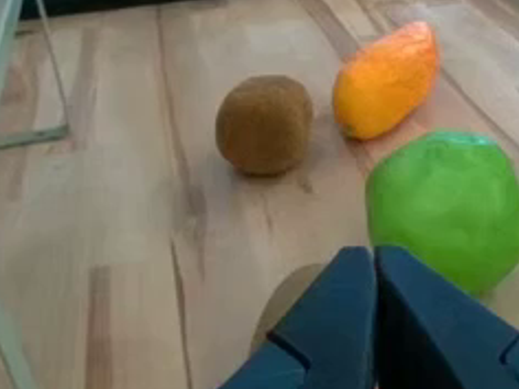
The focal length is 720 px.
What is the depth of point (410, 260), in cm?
10.0
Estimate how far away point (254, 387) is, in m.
0.07
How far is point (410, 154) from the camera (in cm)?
32.8
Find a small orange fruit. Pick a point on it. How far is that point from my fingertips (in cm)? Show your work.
Where the fingertips would meet: at (385, 284), depth ~ 10.9 cm
Small orange fruit: at (388, 75), depth ~ 46.6 cm
Forward = object depth - fingertip depth = 46.6 - 10.9 = 35.7 cm
Right of the fingertips ~ 3.7 cm
Down from the fingertips ~ -7.5 cm
Straight-line distance = sqrt(forward**2 + right**2 + down**2) = sqrt(35.7**2 + 3.7**2 + (-7.5)**2) = 36.7 cm
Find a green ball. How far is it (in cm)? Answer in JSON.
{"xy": [445, 198], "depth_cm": 31.0}
